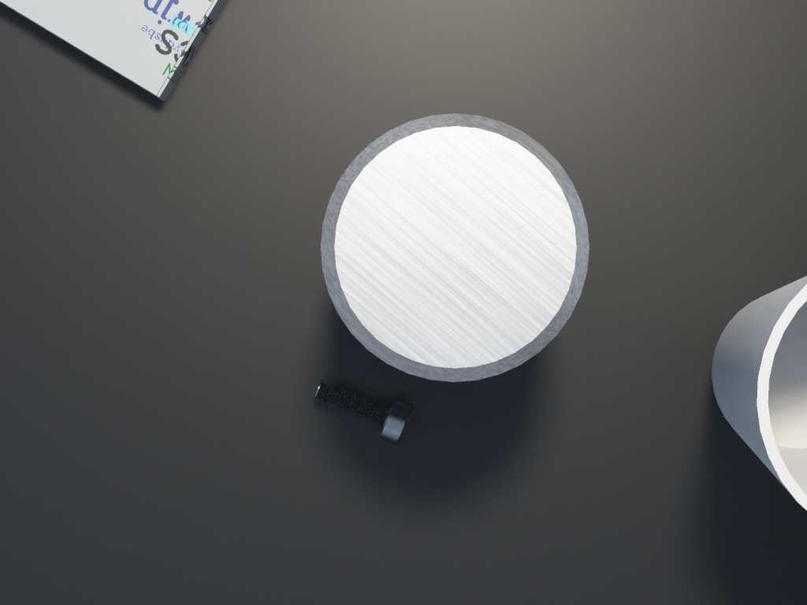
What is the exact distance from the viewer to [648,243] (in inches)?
19.47

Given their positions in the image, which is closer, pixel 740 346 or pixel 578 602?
pixel 740 346

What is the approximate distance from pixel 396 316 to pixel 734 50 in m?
0.18

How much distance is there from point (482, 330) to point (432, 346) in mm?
14

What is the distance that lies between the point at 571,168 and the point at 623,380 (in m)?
0.08

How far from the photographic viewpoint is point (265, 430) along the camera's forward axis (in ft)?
1.62

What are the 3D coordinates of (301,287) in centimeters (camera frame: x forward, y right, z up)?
(49.5, -3.6, 0.5)

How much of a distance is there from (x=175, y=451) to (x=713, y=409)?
189 mm

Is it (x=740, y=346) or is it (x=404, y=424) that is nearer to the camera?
(x=740, y=346)

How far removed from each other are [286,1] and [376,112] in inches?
1.97

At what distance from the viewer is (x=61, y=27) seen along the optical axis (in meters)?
0.48

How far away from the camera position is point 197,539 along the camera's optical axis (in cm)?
49.6

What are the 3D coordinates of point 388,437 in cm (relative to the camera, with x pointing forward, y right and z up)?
(48.3, -0.5, -4.6)

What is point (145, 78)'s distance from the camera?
1.582ft

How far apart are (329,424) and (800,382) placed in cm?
16.5

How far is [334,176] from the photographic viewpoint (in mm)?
495

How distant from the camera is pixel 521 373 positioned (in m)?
0.49

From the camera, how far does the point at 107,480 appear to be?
1.626ft

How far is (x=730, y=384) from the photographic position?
0.44 metres

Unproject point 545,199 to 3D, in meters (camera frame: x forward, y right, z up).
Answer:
(0.385, 0.039, 0.028)
